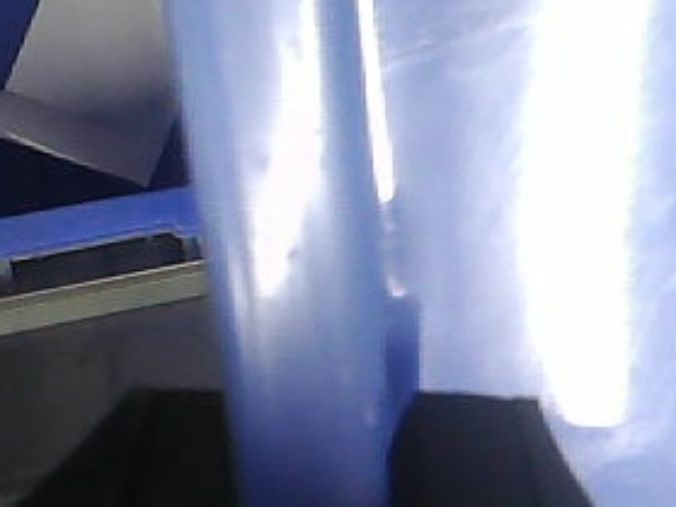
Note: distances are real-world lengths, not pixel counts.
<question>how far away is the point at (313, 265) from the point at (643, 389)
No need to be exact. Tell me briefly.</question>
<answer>Roughly 64mm in a straight line.</answer>
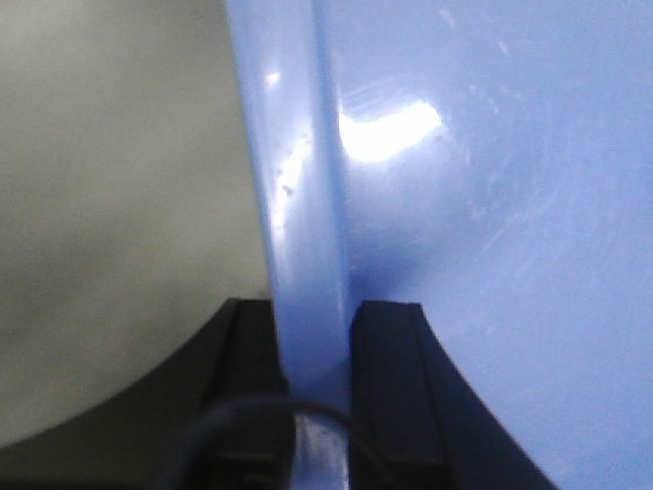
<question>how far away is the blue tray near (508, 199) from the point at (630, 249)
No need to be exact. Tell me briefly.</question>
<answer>Roughly 38mm in a straight line.</answer>
